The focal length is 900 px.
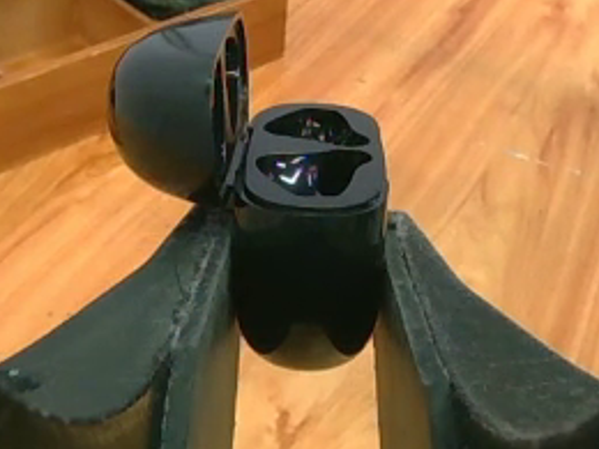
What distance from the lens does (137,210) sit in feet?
1.414

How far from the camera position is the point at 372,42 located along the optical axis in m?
0.565

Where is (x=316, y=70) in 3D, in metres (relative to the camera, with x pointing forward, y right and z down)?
(0.537, 0.010, -0.093)

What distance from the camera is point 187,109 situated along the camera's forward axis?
11.3cm

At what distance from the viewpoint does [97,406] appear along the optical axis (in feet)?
0.223

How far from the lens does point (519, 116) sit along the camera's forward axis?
51.1 cm

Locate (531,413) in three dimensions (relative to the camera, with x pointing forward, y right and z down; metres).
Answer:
(0.070, 0.017, 0.014)

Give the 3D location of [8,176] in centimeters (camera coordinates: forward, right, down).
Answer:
(44.5, -14.3, -2.4)

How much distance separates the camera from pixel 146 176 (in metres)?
0.119

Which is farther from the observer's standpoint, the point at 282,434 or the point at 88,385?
the point at 282,434

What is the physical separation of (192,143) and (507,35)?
0.507m

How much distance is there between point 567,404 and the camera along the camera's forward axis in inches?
2.85

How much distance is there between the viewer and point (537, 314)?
39.5 cm

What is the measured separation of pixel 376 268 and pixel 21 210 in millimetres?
337

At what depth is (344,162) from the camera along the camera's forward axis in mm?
123

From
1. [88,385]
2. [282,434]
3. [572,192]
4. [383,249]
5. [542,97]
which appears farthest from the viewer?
[542,97]

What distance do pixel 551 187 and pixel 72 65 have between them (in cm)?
25.0

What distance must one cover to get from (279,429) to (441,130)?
0.215m

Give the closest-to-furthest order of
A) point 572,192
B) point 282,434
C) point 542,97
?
point 282,434
point 572,192
point 542,97

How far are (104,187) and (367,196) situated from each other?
0.346 meters

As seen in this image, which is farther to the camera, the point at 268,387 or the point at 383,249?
the point at 268,387

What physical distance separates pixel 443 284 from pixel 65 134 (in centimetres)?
38.5
